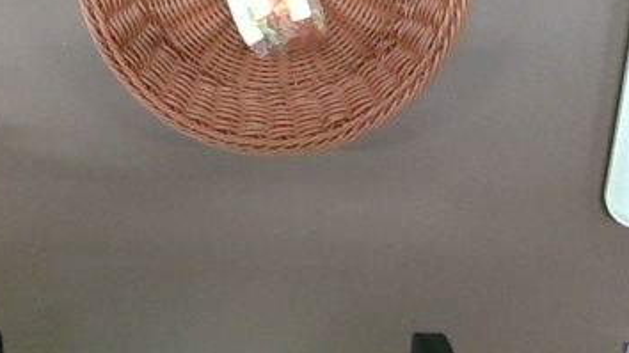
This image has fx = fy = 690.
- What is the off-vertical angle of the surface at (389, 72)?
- 33°
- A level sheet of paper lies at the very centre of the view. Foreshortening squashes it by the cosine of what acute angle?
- 23°
